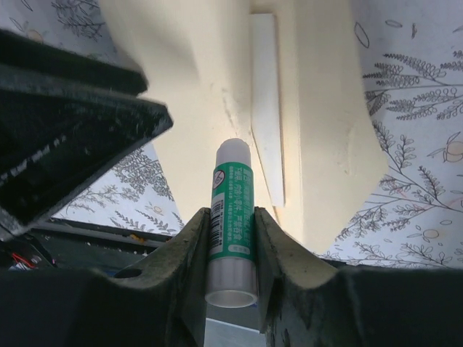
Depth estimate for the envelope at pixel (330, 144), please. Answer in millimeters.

The envelope at pixel (330, 144) sits about 189 mm away.

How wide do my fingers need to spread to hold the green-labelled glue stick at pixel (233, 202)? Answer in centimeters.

About 1.8 cm.

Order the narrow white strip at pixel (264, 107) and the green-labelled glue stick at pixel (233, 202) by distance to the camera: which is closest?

The green-labelled glue stick, by the look of it.

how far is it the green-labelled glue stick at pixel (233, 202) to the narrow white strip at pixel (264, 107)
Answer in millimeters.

Roughly 78 mm in a straight line.

